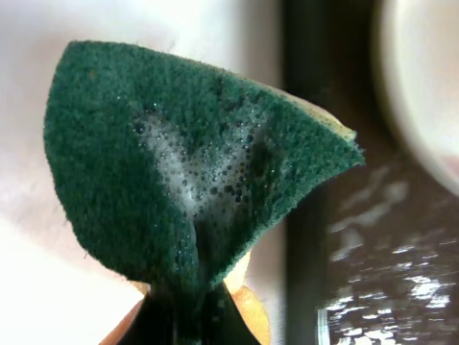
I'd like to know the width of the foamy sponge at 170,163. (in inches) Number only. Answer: 2.7
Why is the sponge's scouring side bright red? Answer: It isn't red; the scouring side is dark green.
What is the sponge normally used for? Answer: Scrubbing dishes and surfaces
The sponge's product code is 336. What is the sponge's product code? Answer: 336
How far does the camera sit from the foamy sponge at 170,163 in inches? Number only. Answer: 3.2
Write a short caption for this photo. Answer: A gripper holds a bent, soapy sponge above a white surface.
